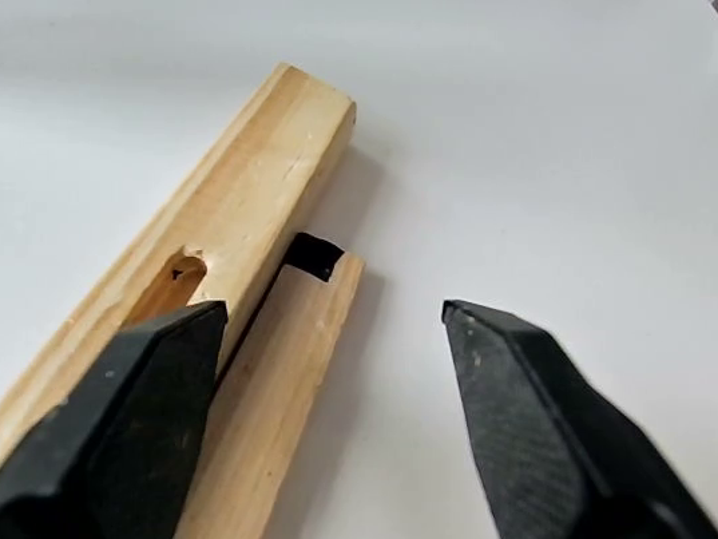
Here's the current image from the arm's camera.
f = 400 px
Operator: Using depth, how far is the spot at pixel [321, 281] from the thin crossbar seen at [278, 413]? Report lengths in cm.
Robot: 4.6 cm
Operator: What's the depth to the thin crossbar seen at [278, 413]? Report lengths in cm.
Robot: 11.3 cm
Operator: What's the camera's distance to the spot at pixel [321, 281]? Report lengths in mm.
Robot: 138 mm
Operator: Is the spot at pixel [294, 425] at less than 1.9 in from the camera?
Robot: no
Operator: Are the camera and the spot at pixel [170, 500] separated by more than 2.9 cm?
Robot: yes
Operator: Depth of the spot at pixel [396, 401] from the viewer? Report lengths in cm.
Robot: 12.4 cm
